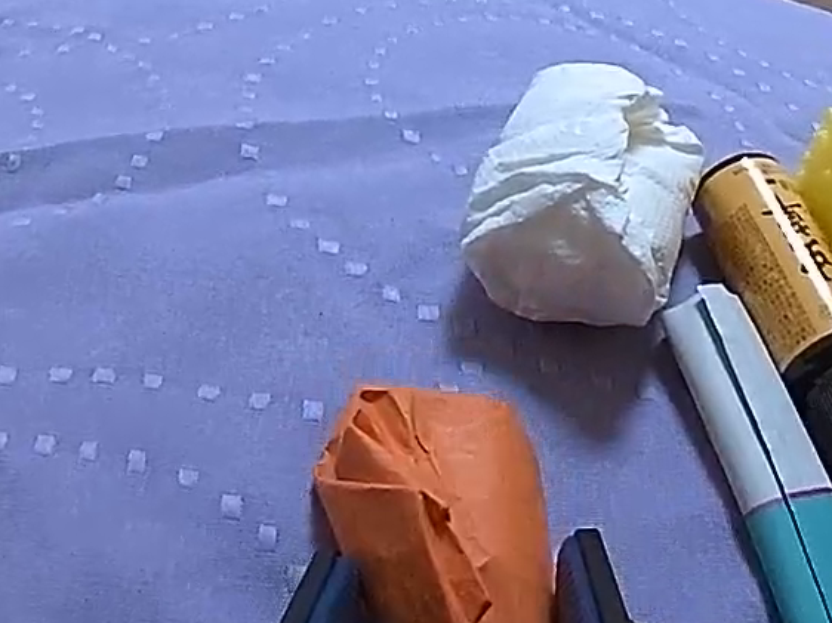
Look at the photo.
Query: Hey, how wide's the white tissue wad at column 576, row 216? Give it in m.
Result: 0.040 meters
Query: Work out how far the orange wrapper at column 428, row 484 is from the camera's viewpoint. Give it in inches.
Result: 4.8 inches
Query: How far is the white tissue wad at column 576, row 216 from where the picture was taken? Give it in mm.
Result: 152 millimeters
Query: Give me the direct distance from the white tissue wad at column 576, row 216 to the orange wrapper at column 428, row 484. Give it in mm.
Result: 56 millimeters
